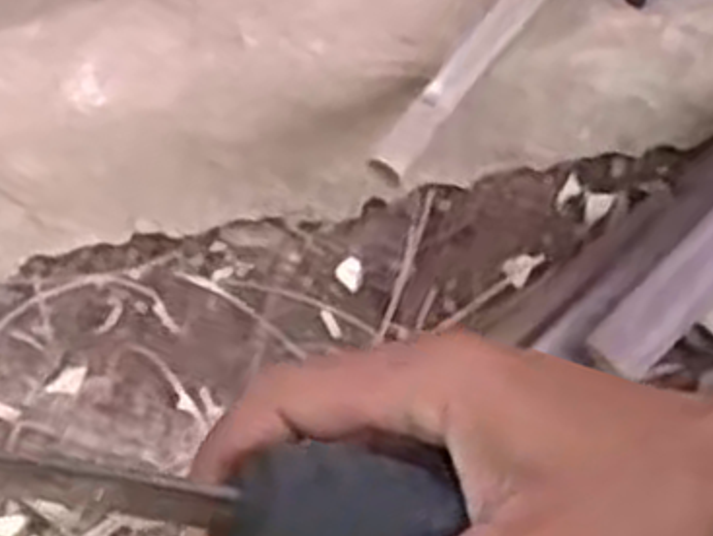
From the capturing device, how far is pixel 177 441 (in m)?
1.676

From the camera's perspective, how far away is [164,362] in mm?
1725

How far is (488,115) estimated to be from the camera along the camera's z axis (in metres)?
1.680

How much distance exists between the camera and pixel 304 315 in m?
1.743

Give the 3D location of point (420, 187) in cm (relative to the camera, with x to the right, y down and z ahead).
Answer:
(7.6, -9.5, 177.4)

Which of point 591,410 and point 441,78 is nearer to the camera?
point 591,410

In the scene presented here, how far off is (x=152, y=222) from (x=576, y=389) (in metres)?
1.396

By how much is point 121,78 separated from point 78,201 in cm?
15.2

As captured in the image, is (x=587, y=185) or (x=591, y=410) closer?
(x=591, y=410)

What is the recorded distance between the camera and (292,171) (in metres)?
1.703

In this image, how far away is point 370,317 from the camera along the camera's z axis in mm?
1739

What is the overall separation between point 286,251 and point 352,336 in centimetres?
12.7

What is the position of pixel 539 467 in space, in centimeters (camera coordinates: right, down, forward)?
(4.5, 4.9, 37.5)

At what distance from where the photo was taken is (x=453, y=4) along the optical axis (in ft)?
5.577

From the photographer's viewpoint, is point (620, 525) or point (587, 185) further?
point (587, 185)

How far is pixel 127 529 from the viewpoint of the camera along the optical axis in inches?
63.83

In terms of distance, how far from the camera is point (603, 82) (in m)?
1.686

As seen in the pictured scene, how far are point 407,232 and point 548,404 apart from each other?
4.624 feet

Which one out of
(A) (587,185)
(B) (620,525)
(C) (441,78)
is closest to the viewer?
(B) (620,525)

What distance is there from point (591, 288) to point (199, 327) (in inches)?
17.57

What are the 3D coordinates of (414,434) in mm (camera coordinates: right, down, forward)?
(15, 42, 387)

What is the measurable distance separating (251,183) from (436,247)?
0.237 meters

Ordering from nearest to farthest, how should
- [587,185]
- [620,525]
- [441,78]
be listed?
[620,525]
[441,78]
[587,185]
